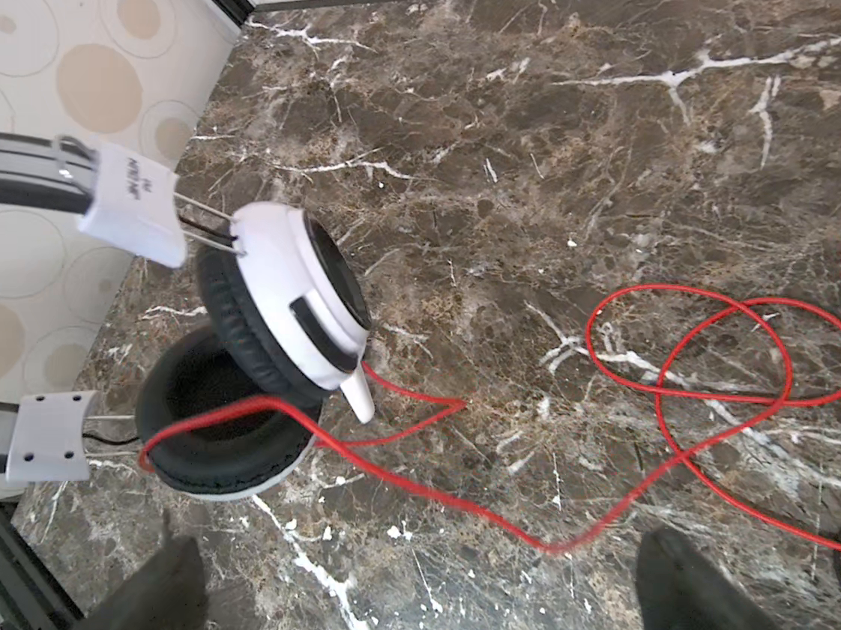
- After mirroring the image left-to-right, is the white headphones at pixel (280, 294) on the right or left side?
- right
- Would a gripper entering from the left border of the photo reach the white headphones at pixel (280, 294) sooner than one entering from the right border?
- yes
